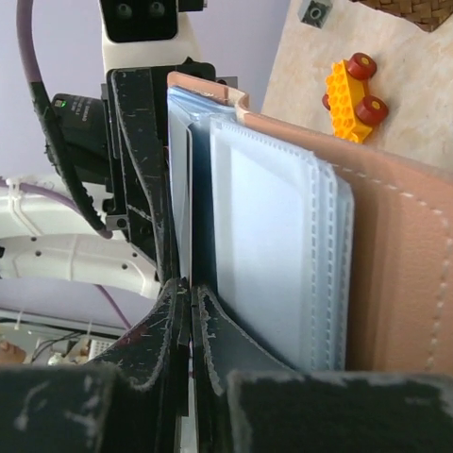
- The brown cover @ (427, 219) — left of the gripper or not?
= No
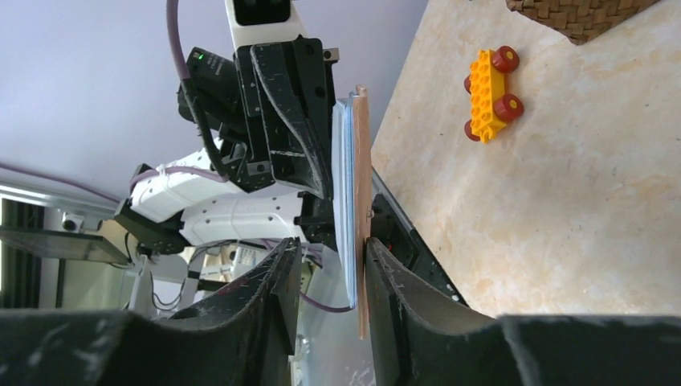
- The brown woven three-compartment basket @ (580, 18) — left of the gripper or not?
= No
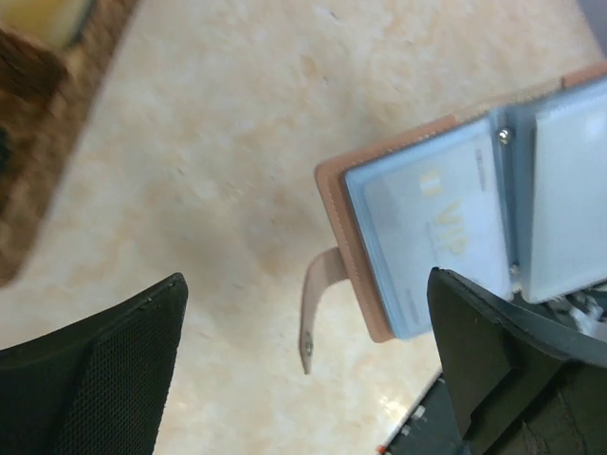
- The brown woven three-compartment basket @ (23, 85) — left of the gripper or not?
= Yes
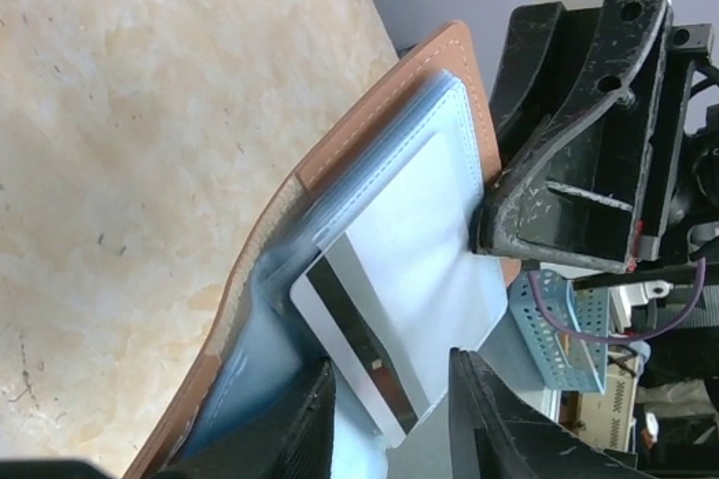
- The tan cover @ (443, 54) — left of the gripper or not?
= No
